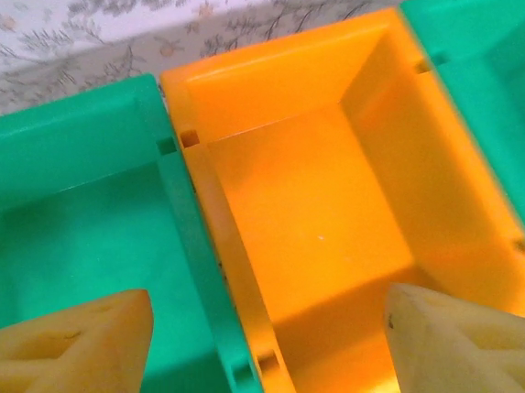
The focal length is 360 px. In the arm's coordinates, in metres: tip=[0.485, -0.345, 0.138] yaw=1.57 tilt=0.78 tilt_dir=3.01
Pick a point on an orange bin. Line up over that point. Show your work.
Orange bin: pixel (343, 180)
Spot straight below the gripper: (255, 300)
Gap right in the picture: about 0.063 m
Gap up in the picture: about 0.069 m
Picture right, in the arm's axes = (cos(yaw), sin(yaw)) = (cos(1.57), sin(1.57)) = (0.001, 1.000)
Picture up, in the arm's axes = (-sin(yaw), cos(yaw)) = (-1.000, 0.001)
Move = gap right * picture right + gap up * picture up = 0.063 * (0.001, 1.000) + 0.069 * (-1.000, 0.001) = (-0.069, 0.063) m
Target = tip + move = (0.485, -0.345) + (-0.069, 0.063) = (0.416, -0.282) m
Distance to move = sqrt((-0.069)^2 + 0.063^2) = 0.093 m
Lined up before moving (within 0.02 m)? 0.093 >= 0.02, so no
